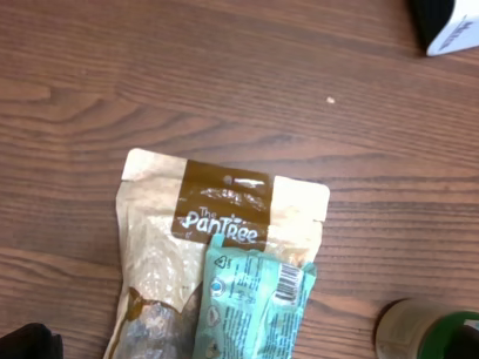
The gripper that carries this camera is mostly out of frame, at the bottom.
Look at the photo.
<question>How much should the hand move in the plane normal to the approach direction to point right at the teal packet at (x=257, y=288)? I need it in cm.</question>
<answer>right: 1.2; down: 8.3</answer>
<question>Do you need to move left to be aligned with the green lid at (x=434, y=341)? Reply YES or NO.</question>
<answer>NO</answer>
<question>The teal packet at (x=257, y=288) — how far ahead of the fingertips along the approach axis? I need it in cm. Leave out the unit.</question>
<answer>13.3</answer>
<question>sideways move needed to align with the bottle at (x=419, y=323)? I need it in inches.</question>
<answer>right: 4.6</answer>
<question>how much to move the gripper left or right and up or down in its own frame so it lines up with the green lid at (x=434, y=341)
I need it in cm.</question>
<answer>right: 11.5; down: 9.4</answer>
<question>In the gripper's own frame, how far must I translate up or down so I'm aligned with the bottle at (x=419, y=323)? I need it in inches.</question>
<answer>down: 4.0</answer>
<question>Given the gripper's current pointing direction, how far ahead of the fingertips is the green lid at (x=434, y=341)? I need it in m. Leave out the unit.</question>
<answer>0.096</answer>
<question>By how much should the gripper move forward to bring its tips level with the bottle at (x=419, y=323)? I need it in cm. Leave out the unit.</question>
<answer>11.9</answer>
